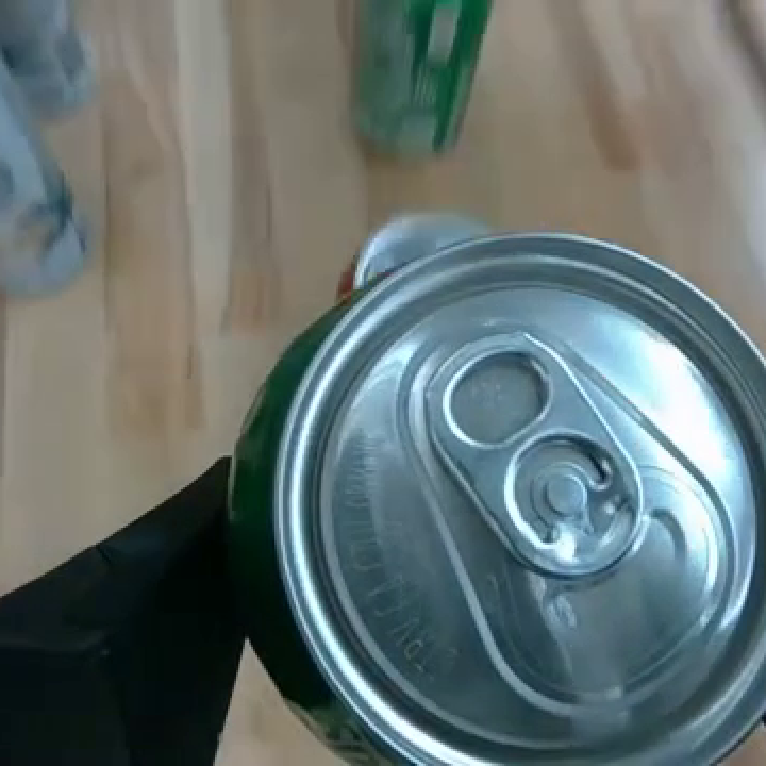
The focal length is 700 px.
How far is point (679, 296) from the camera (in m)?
0.072
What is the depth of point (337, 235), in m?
0.370
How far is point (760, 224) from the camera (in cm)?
41.5
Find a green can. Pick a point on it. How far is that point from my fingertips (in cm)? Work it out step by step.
Where the fingertips would meet: pixel (500, 495), depth: about 10.9 cm
Green can: pixel (420, 35), depth: about 30.9 cm
Ahead = object depth - fingertip depth = 30.9 - 10.9 = 20.0 cm
Right of the fingertips: about -1.6 cm
Down from the fingertips: about -17.2 cm
Total distance = sqrt(ahead^2 + right^2 + down^2) = sqrt(20.0^2 + (-1.6)^2 + (-17.2)^2) = 26.4 cm
